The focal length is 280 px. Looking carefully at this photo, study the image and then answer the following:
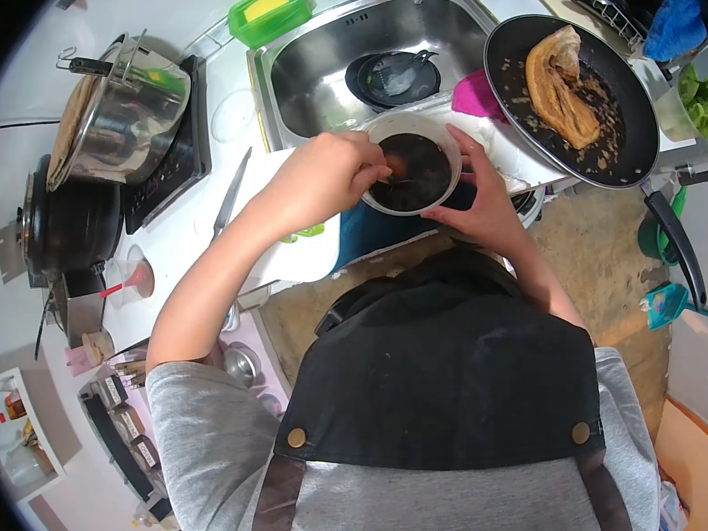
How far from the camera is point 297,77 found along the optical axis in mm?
499

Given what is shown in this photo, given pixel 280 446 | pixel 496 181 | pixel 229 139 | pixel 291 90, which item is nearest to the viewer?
pixel 280 446

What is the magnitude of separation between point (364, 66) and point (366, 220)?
0.393 meters

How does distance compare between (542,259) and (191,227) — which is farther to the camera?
(191,227)

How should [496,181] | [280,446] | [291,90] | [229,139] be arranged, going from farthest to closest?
[291,90] > [229,139] > [496,181] > [280,446]

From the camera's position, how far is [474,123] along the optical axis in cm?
33.2

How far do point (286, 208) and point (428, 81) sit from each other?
0.491 metres

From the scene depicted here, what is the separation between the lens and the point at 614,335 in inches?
36.53

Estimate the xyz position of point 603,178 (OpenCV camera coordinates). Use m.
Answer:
(0.344, -0.131, 0.254)

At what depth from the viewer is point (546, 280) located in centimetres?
25.0

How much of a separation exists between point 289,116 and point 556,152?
519 millimetres

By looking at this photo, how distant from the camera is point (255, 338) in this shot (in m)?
1.452

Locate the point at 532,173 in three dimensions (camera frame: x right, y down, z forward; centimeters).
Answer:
(24.9, -13.5, 31.7)

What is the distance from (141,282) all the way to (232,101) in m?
0.467

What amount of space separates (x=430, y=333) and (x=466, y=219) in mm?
134

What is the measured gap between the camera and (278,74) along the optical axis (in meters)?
0.457

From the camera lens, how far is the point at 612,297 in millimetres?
980

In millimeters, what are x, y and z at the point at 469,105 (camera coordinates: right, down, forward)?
(160, -234, 324)

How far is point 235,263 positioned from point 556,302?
0.329m

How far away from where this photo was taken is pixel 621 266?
95.4 centimetres

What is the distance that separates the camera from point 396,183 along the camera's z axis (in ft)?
1.004

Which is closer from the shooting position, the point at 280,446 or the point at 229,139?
the point at 280,446
